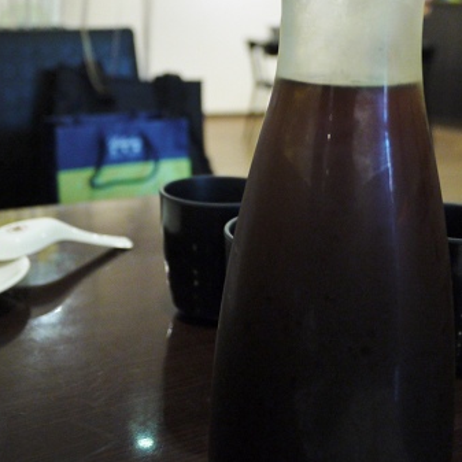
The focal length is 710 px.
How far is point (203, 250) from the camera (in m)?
0.422
